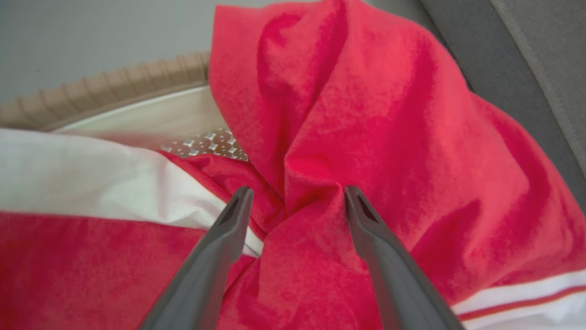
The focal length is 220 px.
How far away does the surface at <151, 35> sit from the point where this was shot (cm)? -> 23.6 cm
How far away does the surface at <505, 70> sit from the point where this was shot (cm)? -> 25.8 cm
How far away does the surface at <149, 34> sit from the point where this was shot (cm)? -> 23.6 cm
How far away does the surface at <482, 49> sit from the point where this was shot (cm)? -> 26.9 cm
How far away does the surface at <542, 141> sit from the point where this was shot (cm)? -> 25.5 cm
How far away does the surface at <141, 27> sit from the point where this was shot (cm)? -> 23.4 cm
